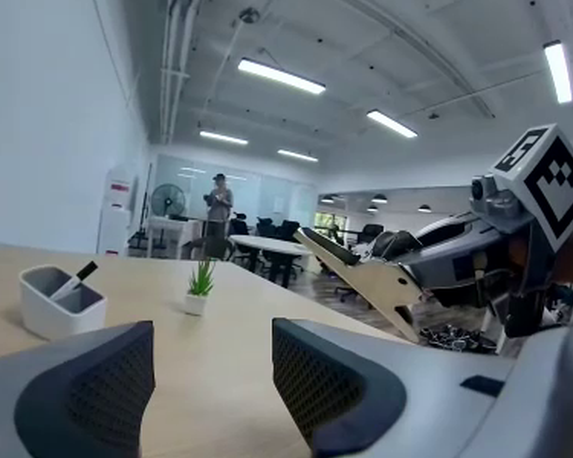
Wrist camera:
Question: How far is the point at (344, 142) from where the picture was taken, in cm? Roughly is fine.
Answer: Close to 592 cm.

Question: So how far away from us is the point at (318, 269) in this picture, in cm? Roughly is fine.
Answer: Its depth is about 521 cm.

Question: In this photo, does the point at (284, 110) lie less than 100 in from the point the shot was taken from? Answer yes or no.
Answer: no

